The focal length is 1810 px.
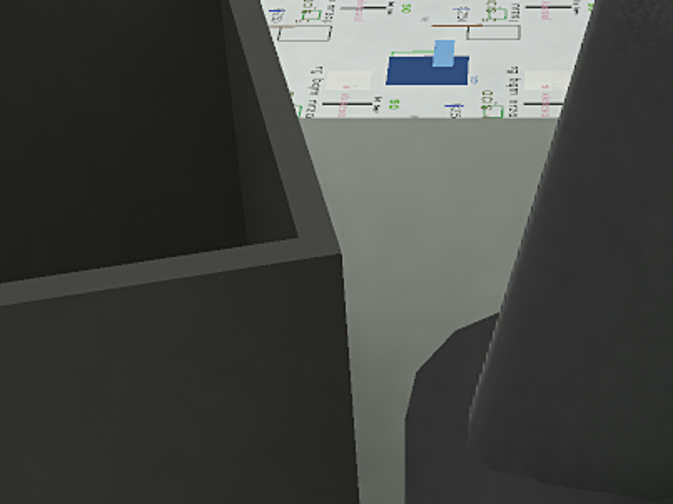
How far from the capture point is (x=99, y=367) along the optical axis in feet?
2.116

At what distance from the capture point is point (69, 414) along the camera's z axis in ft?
2.147

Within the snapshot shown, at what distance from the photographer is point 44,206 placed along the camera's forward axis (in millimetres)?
893

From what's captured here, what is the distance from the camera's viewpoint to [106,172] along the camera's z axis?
0.889m

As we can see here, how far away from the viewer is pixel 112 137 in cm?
87.8

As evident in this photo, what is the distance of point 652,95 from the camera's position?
1.499 feet

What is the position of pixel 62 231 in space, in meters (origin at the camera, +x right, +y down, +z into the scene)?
(-0.136, -0.010, 0.903)

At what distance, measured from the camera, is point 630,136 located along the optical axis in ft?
1.528

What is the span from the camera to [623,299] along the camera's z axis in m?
0.487

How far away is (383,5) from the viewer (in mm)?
2646
